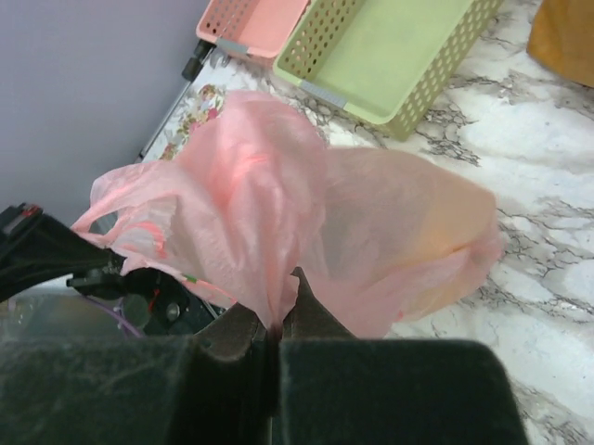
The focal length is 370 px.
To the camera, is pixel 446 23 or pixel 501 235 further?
pixel 446 23

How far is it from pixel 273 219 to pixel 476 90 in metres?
0.433

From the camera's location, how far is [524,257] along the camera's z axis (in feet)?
1.270

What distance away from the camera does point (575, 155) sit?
1.257 ft

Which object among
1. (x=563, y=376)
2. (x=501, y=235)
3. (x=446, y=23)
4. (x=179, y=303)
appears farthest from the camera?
(x=179, y=303)

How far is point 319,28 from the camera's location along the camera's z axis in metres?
0.527

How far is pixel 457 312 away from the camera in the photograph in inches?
16.08

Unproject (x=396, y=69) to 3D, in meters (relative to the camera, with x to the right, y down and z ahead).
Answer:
(0.135, -0.217, 0.504)

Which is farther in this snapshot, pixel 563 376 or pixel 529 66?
pixel 529 66

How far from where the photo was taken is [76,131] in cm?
70.5

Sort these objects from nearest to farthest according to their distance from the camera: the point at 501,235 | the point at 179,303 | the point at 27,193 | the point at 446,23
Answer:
the point at 501,235
the point at 446,23
the point at 179,303
the point at 27,193

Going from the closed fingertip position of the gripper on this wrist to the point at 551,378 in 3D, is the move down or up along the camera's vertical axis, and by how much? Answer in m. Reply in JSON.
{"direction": "down", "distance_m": 0.132}

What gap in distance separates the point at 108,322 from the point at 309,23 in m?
0.641

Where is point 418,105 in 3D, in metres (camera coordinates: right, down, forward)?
(0.143, -0.144, 0.439)

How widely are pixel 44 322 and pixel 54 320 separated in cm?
3.9

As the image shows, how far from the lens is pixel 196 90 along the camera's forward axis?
0.718 metres

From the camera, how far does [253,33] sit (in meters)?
0.666

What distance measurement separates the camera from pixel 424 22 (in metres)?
0.499

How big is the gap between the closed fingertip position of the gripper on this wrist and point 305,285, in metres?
0.032

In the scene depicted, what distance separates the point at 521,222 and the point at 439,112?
17.1 cm

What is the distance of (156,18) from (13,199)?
0.448 meters

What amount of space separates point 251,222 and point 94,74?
71.7cm

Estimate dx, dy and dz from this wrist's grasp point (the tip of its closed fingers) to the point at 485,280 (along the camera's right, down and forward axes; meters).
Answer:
(0.212, 0.042, 0.251)

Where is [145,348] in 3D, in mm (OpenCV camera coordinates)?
(-14, 11, 34)

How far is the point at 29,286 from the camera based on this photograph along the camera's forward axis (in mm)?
360

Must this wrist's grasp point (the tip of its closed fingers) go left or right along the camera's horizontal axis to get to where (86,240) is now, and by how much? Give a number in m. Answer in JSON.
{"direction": "left", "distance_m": 0.231}

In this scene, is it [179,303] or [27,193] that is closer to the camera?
[179,303]
